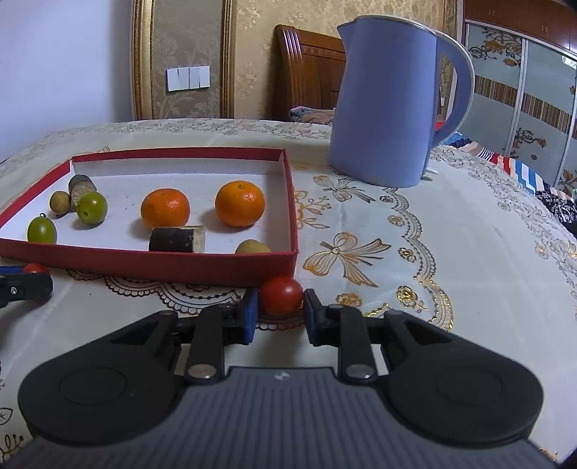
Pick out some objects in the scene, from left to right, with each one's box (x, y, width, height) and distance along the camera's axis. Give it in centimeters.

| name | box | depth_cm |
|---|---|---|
| red and white box | [0, 147, 298, 140] | 17.8 |
| dark brown cylindrical piece | [69, 174, 28, 32] | 23.6 |
| green cherry tomato | [76, 192, 32, 33] | 21.4 |
| dark brown cylindrical piece | [149, 226, 56, 27] | 16.9 |
| white wall switch | [167, 68, 13, 24] | 85.6 |
| white wall switch | [177, 67, 12, 23] | 85.5 |
| white wall switch | [189, 67, 11, 22] | 90.6 |
| white wall switch | [198, 66, 12, 22] | 90.1 |
| blue plastic pitcher | [329, 15, 145, 173] | 31.4 |

